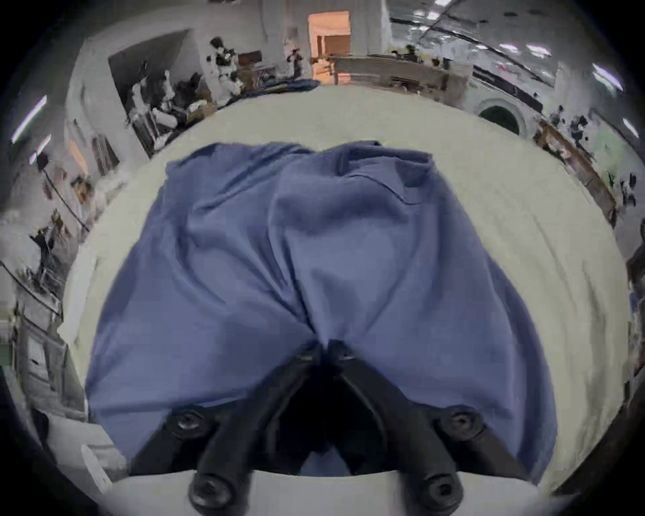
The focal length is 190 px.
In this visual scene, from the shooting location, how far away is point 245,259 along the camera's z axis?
18.2cm

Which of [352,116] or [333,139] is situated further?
[352,116]

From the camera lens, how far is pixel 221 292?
0.576 ft

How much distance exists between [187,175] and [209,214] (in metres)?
0.116

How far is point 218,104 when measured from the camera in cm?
215.3

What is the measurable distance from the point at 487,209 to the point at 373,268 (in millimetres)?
152

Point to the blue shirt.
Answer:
(314, 279)

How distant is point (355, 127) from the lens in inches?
10.20

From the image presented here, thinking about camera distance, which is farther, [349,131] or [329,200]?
[349,131]

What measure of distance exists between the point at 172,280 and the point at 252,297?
12.0cm

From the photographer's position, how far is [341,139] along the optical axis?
231 millimetres

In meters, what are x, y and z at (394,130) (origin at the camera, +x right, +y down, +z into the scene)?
(0.117, -0.209, 0.253)

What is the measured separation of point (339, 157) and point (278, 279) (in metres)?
0.153

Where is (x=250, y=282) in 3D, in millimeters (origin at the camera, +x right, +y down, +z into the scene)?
(-70, 23, 176)

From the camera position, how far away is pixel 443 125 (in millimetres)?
296

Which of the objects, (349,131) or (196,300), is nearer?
(196,300)

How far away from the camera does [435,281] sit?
0.155 metres

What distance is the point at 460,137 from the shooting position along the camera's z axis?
262 millimetres
